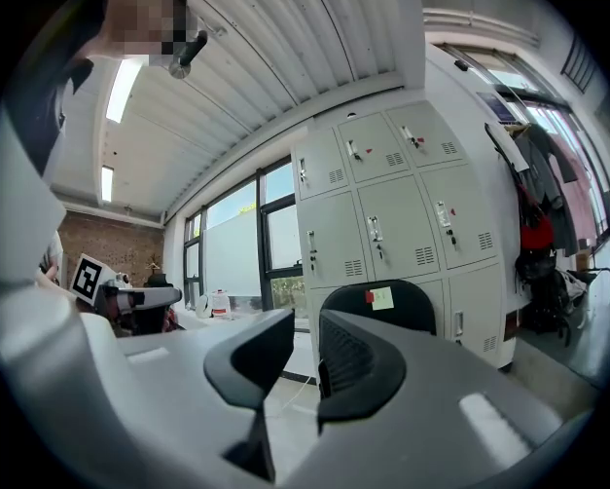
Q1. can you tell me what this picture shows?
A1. a fisheye view past a gripper's two jaws into a room with grey metal lockers, a black chair back, big windows and some clothes hanging on the right.

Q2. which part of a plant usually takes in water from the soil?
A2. the roots

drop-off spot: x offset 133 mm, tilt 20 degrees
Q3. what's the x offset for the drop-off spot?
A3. 133 mm

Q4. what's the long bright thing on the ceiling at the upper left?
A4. a ceiling light

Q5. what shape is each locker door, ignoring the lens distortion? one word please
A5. rectangular

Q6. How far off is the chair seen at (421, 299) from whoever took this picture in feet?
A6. It's 1.4 feet away.

